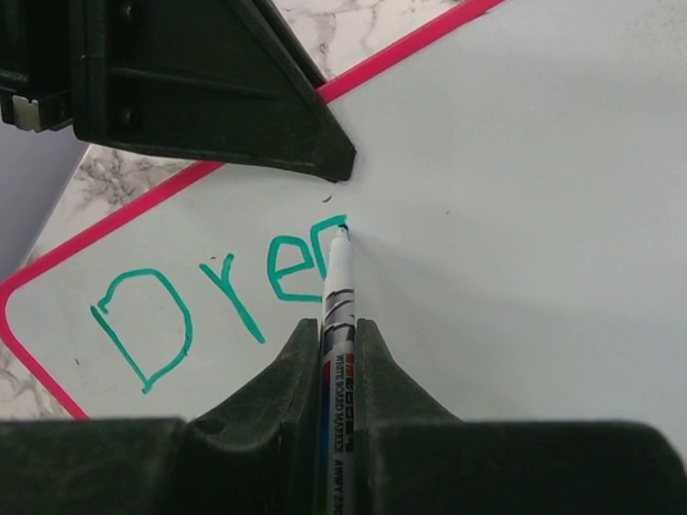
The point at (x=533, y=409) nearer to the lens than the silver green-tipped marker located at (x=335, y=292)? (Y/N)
N.
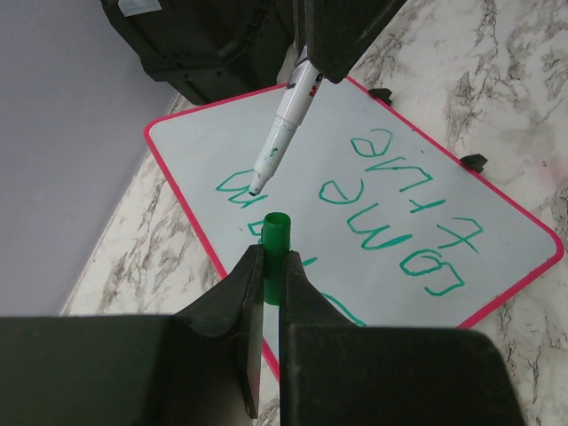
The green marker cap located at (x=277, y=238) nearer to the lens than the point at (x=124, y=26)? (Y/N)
Y.
